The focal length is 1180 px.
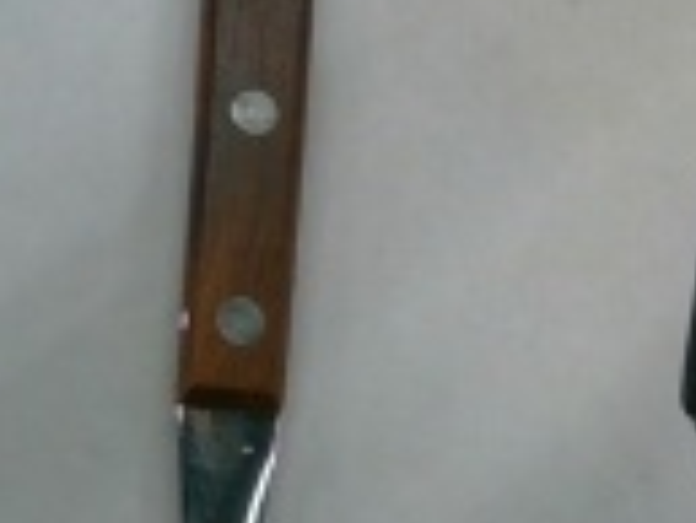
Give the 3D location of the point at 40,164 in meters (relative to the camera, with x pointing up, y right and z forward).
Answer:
(0.013, -0.041, 0.152)

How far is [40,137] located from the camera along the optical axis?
0.152m

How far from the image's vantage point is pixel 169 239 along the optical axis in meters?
0.154

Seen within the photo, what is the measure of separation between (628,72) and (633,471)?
0.055 m

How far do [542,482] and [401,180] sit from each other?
1.69 inches

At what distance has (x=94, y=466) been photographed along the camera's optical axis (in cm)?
14.7

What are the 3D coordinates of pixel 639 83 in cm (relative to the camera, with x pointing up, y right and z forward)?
(2.6, 4.1, 17.2)

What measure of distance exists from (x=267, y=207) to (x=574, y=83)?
50 mm

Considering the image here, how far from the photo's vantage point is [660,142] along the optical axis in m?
0.171

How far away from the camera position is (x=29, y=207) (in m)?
0.150

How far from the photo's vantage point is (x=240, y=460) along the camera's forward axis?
0.482 feet

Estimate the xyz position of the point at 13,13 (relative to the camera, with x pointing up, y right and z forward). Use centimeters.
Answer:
(3.4, -4.6, 15.4)

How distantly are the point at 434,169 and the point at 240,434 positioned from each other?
45 mm

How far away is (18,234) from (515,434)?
0.070 m

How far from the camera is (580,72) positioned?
0.558 feet

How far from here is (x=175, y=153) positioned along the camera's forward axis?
0.156 metres

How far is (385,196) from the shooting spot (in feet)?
0.528

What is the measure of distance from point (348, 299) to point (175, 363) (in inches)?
0.96
